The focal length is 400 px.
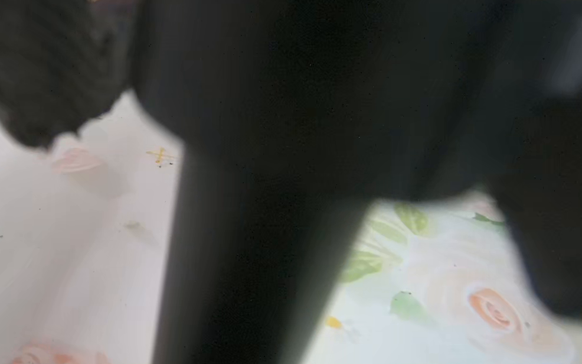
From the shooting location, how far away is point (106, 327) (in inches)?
6.18

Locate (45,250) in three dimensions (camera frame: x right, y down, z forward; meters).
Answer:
(-0.128, 0.034, 0.182)

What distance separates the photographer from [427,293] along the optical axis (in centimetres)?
24.5

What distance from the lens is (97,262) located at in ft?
0.616

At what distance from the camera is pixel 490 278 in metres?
0.277

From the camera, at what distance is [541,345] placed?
0.235 metres

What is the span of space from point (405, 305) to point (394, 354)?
36 mm

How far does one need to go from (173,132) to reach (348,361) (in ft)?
0.552

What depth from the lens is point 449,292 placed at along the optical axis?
252 mm

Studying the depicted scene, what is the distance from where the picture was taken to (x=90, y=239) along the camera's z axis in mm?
199

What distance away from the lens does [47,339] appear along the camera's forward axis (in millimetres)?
142

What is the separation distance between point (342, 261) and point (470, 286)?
23.5 centimetres

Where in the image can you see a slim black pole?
(236,312)

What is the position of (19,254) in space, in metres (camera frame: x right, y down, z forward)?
(-0.138, 0.035, 0.174)

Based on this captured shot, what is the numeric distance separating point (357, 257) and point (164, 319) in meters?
0.210
